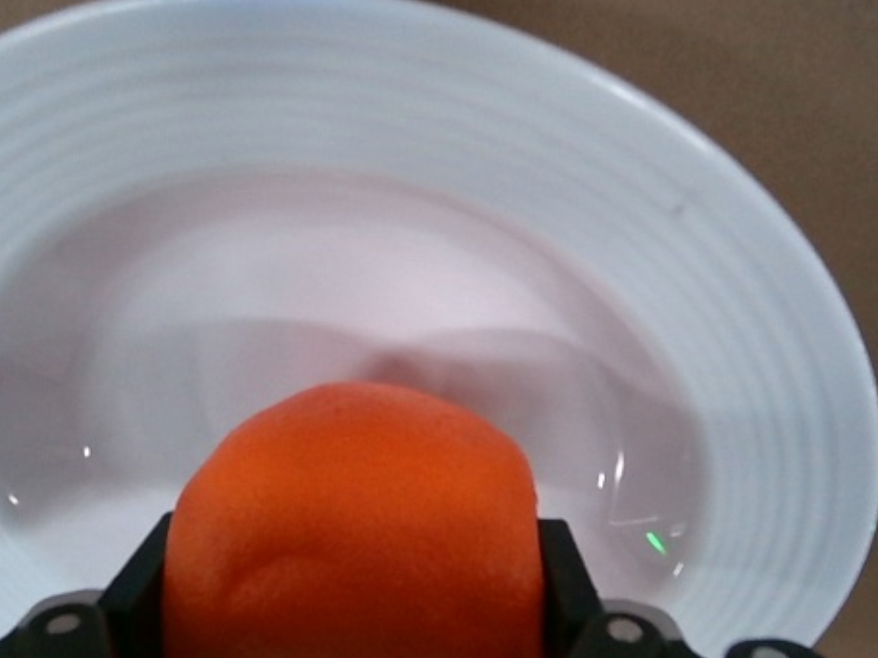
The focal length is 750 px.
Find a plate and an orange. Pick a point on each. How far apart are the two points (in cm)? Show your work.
Plate: at (172, 206), depth ≈ 13.6 cm
Orange: at (353, 576), depth ≈ 11.3 cm
Offset in the image plane ≈ 6.8 cm
Depth offset = 13.6 - 11.3 = 2.3 cm
Straight-line distance = √(offset in the image plane² + depth offset²) = √(6.8² + 2.3²) = 7.2 cm
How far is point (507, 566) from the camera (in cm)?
11.9
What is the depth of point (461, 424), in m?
0.13
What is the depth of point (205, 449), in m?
0.18
